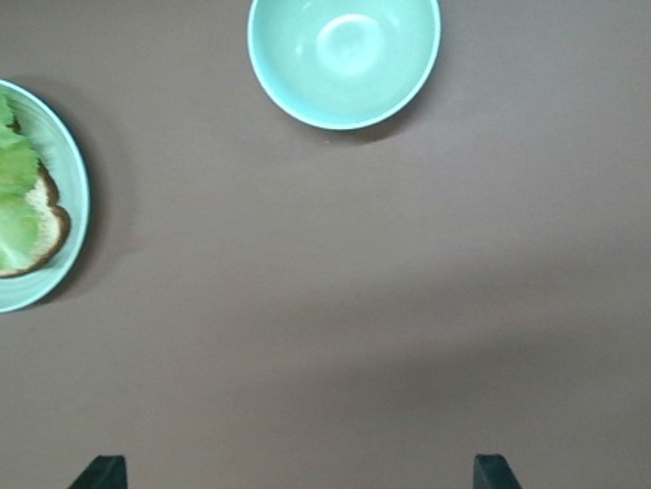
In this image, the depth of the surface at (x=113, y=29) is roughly 491 mm.
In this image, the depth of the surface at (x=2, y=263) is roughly 472 mm.
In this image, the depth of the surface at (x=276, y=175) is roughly 481 mm.
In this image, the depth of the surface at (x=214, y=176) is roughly 489 mm.
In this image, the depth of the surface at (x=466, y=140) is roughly 453 mm.
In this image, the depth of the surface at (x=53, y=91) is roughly 505 mm.
